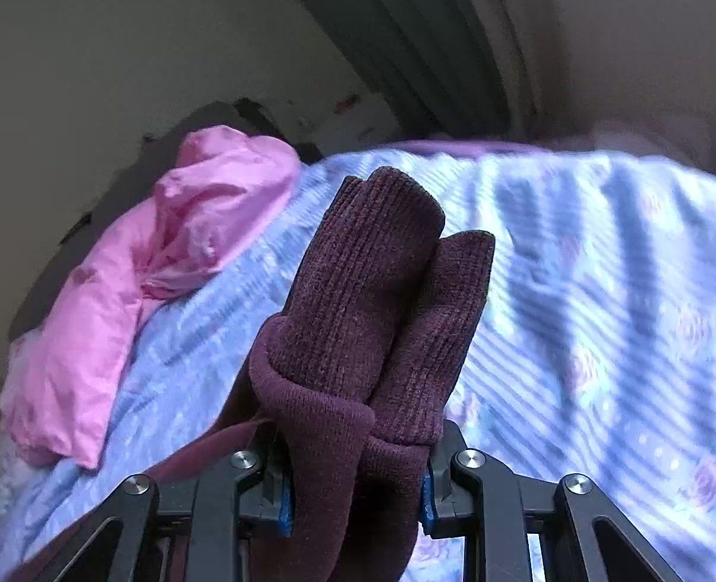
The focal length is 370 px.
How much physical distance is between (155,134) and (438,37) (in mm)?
1423

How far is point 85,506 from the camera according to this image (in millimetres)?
291

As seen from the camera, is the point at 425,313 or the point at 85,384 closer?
the point at 425,313

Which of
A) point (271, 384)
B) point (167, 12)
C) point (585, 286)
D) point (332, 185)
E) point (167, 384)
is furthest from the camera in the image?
point (167, 12)

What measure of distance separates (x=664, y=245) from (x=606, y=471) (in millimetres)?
113

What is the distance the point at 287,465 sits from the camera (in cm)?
8.4

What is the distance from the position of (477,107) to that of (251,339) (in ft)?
4.404

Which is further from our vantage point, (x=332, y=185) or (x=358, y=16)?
(x=358, y=16)

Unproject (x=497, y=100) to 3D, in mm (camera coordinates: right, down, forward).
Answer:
(512, -698, 1144)

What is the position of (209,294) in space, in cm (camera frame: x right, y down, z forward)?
(-19.8, 0.5, 46.2)

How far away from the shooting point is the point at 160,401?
14.03 inches

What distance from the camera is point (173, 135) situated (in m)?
1.516

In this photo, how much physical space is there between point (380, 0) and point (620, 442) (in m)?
1.602

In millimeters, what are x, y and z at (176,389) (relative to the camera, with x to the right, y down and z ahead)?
(-198, 107, 355)

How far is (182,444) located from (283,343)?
0.877 feet

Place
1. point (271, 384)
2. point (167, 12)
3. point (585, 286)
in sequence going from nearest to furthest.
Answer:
point (271, 384), point (585, 286), point (167, 12)

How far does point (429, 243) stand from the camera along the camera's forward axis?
3.91 inches

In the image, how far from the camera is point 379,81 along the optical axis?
1.680 metres

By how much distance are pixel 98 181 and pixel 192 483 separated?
6.684 feet

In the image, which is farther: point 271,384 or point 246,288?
point 246,288

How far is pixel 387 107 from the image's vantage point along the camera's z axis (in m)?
1.780

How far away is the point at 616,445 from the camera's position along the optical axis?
110mm

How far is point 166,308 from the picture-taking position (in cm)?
55.6
